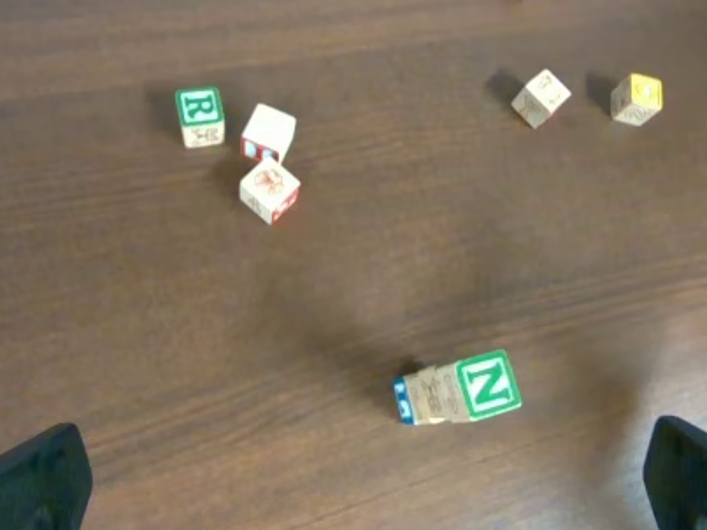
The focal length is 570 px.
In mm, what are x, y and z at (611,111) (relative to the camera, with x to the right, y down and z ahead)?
(236, -140, 508)

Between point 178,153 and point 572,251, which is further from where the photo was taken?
point 572,251

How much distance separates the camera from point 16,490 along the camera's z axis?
0.259 ft

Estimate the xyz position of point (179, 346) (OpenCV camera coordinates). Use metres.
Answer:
(-0.115, 0.054, 0.383)

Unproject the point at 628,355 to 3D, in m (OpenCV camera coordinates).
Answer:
(0.217, 0.071, 0.441)

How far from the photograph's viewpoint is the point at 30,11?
43.4cm

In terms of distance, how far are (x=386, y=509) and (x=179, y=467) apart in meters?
0.135

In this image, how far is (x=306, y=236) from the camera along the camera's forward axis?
0.422 metres

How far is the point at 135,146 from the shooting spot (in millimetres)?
418

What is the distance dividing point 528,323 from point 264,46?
0.306m

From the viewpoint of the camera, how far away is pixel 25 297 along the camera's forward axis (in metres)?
0.375

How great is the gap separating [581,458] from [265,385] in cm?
23.3

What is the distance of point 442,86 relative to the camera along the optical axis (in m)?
0.484

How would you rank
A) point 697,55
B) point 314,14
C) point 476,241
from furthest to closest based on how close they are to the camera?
point 697,55 > point 314,14 > point 476,241

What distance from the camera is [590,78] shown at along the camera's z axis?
519 millimetres

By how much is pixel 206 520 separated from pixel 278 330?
0.410ft

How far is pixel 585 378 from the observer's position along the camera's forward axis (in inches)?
16.89

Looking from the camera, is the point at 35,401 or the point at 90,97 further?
the point at 90,97

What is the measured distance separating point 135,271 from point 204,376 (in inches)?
3.39

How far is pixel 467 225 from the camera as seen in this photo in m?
0.449

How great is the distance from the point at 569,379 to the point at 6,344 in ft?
1.273

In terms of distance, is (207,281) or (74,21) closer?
(207,281)

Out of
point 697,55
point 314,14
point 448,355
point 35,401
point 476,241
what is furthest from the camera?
point 697,55
